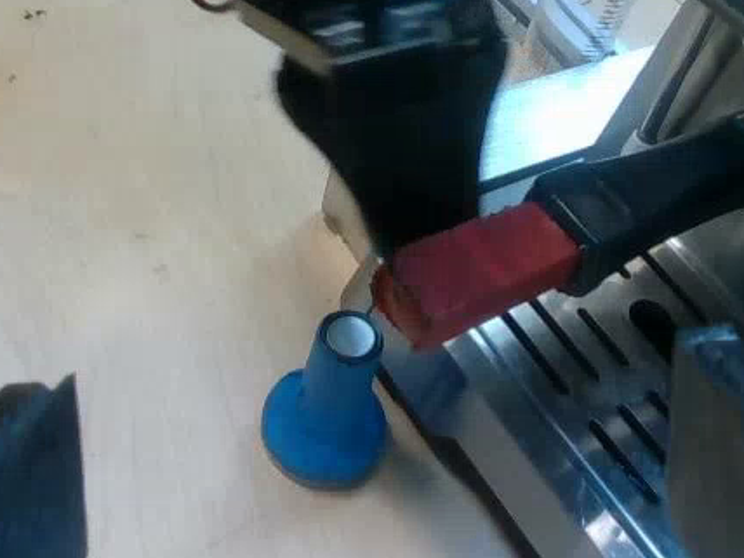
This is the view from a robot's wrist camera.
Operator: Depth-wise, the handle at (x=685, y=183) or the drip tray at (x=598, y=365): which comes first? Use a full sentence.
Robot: Of the two, the handle at (x=685, y=183) and the drip tray at (x=598, y=365), the one nearest the camera is the handle.
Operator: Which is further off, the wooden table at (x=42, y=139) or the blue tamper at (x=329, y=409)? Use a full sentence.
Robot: Of the wooden table at (x=42, y=139) and the blue tamper at (x=329, y=409), the camera is farther from the wooden table.
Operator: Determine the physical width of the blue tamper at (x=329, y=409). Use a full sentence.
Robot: The blue tamper at (x=329, y=409) is roughly 0.05 m across.
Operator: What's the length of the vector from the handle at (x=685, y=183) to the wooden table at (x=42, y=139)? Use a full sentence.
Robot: The real-world distance between the handle at (x=685, y=183) and the wooden table at (x=42, y=139) is approximately 0.34 m.
